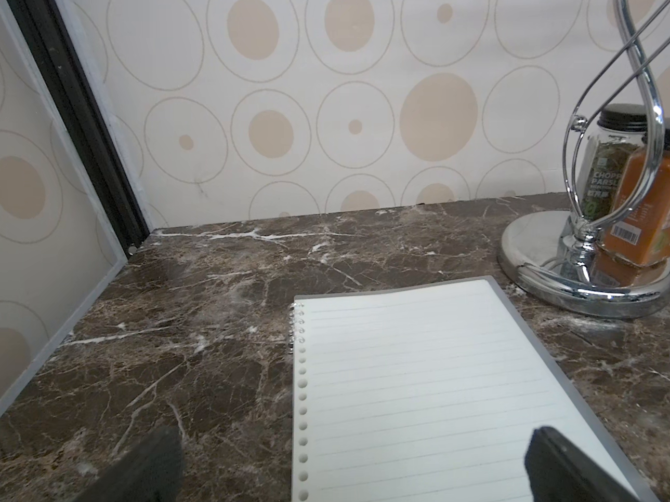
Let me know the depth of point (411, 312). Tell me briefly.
Point (411, 312) is at a depth of 299 mm.
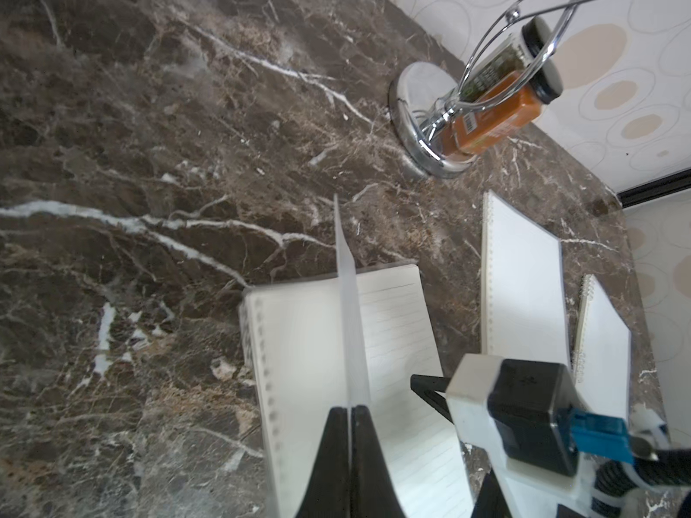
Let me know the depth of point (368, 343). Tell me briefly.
Point (368, 343) is at a depth of 263 mm.
